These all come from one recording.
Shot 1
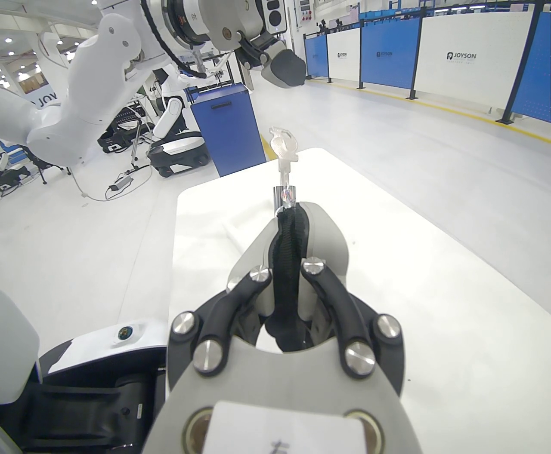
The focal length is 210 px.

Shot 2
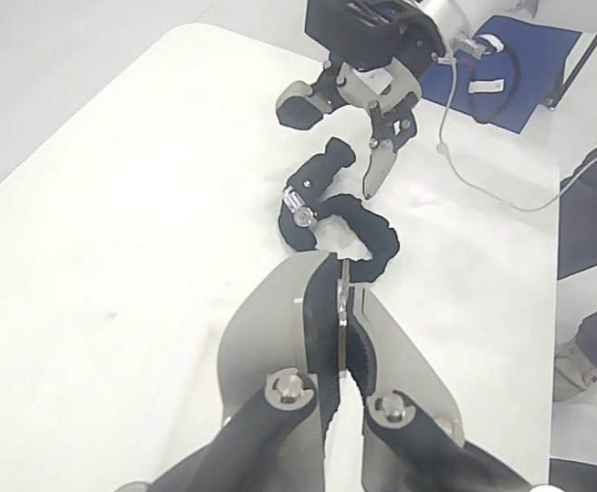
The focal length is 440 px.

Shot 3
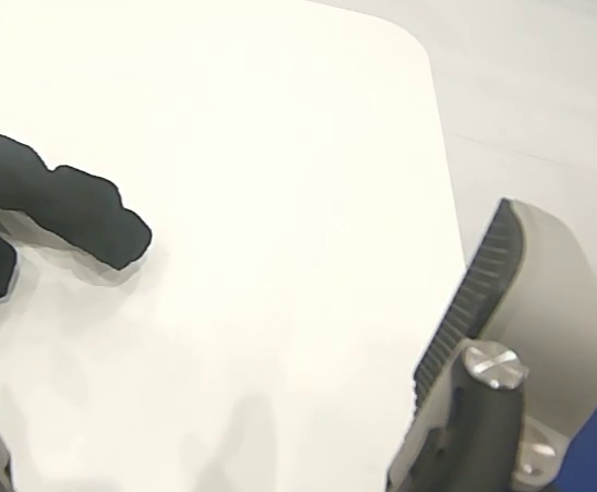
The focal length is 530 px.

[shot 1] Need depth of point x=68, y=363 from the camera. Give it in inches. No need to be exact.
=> About 25 inches.
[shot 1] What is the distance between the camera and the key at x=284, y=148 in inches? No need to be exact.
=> About 5 inches.
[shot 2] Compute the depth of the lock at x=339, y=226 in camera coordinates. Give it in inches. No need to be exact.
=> About 19 inches.
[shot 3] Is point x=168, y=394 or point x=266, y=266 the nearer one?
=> Point x=168, y=394.
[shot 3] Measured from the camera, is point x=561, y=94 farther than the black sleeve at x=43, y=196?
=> Yes.
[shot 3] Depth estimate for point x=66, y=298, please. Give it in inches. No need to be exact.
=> About 10 inches.
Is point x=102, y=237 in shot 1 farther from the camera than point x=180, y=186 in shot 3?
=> Yes.
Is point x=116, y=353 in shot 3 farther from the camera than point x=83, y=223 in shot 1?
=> No.
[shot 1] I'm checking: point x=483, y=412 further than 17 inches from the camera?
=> No.
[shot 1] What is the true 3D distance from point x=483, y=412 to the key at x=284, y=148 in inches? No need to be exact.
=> About 15 inches.
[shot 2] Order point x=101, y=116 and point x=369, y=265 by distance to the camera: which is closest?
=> Point x=369, y=265.
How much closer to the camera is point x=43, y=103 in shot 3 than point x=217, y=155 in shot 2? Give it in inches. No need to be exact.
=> 8 inches.
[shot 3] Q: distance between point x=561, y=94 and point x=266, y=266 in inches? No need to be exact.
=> About 69 inches.
